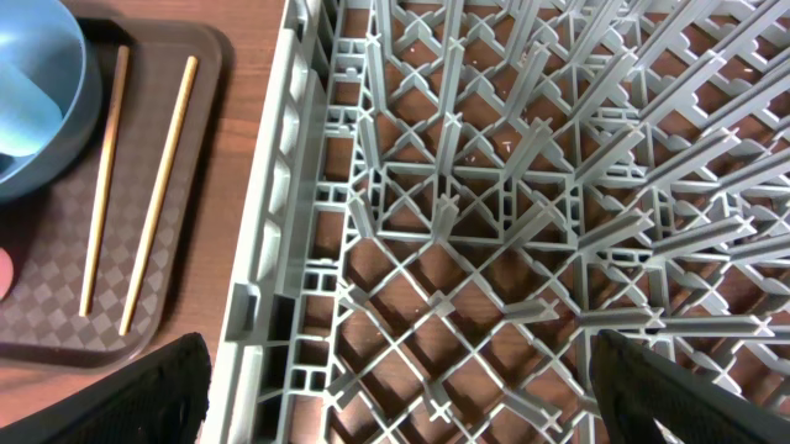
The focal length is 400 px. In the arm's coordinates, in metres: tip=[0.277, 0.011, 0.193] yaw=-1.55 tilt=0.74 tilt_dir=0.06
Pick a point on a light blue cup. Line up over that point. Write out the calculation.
Light blue cup: at (51, 78)
Spot straight below the gripper: (402, 355)
Gap right in the picture ≈ -0.317 m
Gap up in the picture ≈ 0.236 m
Picture right, in the arm's axes = (cos(yaw), sin(yaw)) = (cos(-1.55), sin(-1.55)) = (0.021, -1.000)
Picture up, in the arm's axes = (-sin(yaw), cos(yaw)) = (1.000, 0.021)
Move = gap right × picture right + gap up × picture up = -0.317 × (0.021, -1.000) + 0.236 × (1.000, 0.021) = (0.229, 0.322) m
New position = tip + move = (0.277, 0.011) + (0.229, 0.322) = (0.506, 0.333) m
Length of the move = √(0.229² + 0.322²) = 0.395 m
Lined up already (within 0.02 m)? 0.395 ≥ 0.02, so no
